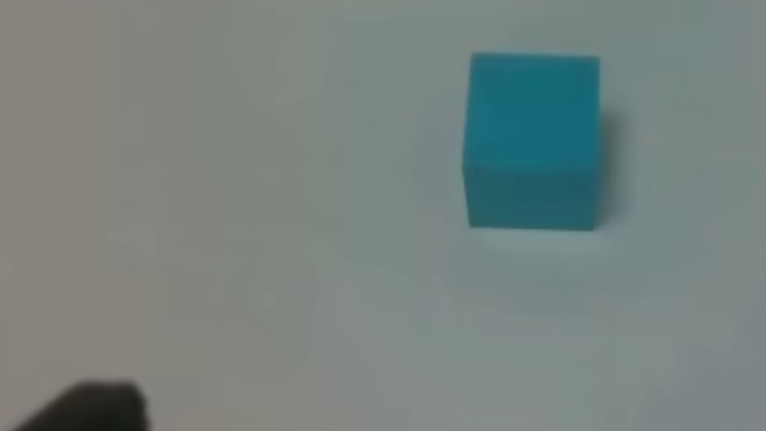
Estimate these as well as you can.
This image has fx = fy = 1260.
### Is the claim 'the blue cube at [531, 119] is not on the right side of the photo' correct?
No

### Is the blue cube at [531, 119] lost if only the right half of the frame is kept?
No

